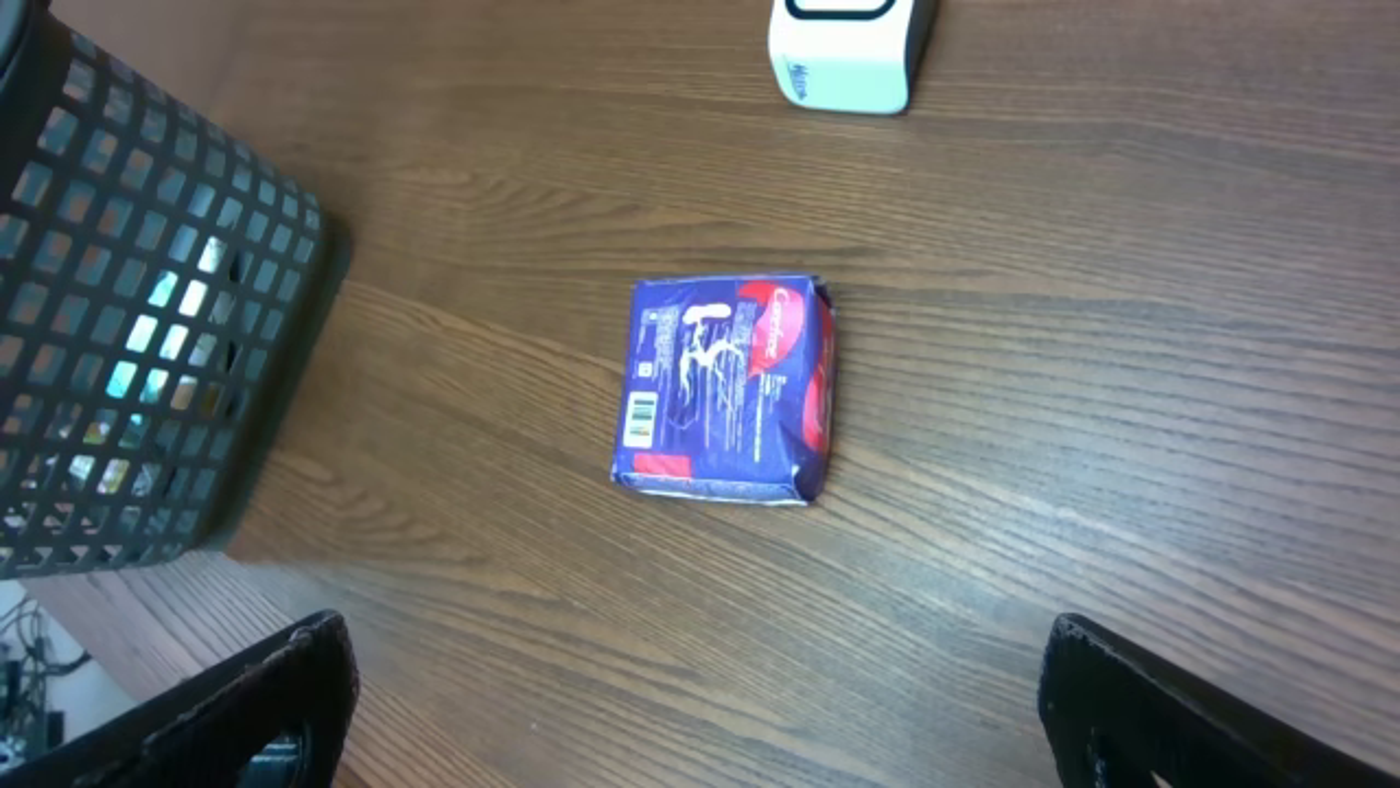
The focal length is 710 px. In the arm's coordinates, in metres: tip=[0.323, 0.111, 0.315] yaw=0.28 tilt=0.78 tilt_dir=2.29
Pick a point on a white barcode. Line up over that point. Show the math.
White barcode: pixel (639, 427)
Where the gripper would land: (933, 600)
Error right in the image ≈ -0.155 m
Error up in the image ≈ 0.098 m
Image right, in the arm's axes = (cos(yaw), sin(yaw)) = (cos(0.28), sin(0.28)) = (0.961, 0.276)
Image up, in the arm's axes = (-sin(yaw), cos(yaw)) = (-0.276, 0.961)
Move = error right × image right + error up × image up = -0.155 × (0.961, 0.276) + 0.098 × (-0.276, 0.961) = (-0.176, 0.051) m
Goal = tip + move = (0.323, 0.111) + (-0.176, 0.051) = (0.147, 0.162) m
Distance to move = √((-0.176)² + 0.051²) = 0.183 m
Lined up already (within 0.02 m)? 0.183 ≥ 0.02, so no
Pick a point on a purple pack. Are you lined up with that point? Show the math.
Purple pack: pixel (731, 335)
Where the gripper would land: (933, 600)
Error right in the image ≈ -0.093 m
Error up in the image ≈ 0.144 m
Image right, in the arm's axes = (cos(yaw), sin(yaw)) = (cos(0.28), sin(0.28)) = (0.961, 0.276)
Image up, in the arm's axes = (-sin(yaw), cos(yaw)) = (-0.276, 0.961)
Move = error right × image right + error up × image up = -0.093 × (0.961, 0.276) + 0.144 × (-0.276, 0.961) = (-0.129, 0.113) m
Goal = tip + move = (0.323, 0.111) + (-0.129, 0.113) = (0.194, 0.224) m
Distance to move = √((-0.129)² + 0.113²) = 0.171 m
Lined up (within 0.02 m)? 0.171 ≥ 0.02, so no
